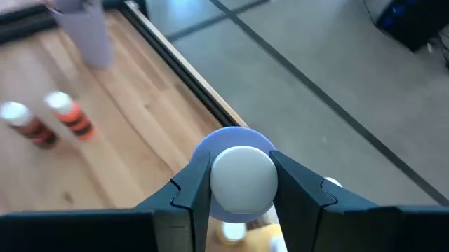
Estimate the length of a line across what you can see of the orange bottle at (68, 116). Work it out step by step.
Real span ≈ 3.5 cm
Opposite edges: (62, 123), (79, 105)
Span in pixels = sqrt((79 - 62)^2 + (123 - 105)^2) = 25 px
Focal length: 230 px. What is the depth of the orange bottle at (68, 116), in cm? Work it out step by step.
Distance = focal length * real span / span in pixels = 230 * 3.5 / 25 = 32.2 cm
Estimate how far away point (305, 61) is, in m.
1.76
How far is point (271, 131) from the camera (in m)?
1.43
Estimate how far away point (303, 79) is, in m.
1.68
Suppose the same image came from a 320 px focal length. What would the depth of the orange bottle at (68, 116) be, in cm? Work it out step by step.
Distance = focal length * real span / span in pixels = 320 * 3.5 / 25 = 44.8 cm
